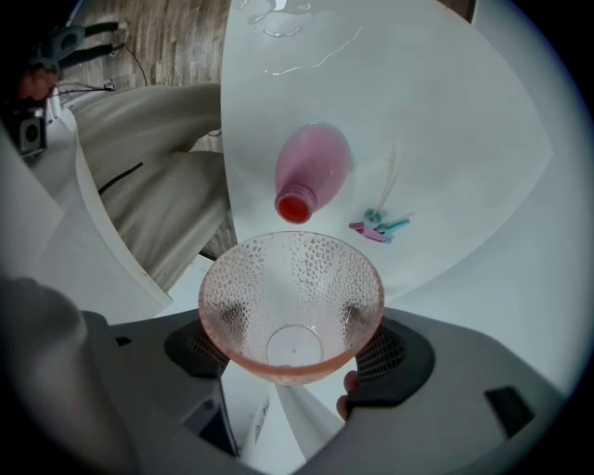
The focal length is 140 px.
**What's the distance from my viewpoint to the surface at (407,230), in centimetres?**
approximately 25.0 cm

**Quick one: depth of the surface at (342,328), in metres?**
approximately 0.079 m

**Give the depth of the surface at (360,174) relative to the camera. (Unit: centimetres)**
approximately 20.8 cm

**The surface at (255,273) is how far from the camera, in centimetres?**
approximately 8.9 cm

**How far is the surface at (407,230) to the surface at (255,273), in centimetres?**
approximately 31.3 cm

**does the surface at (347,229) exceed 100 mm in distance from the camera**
yep

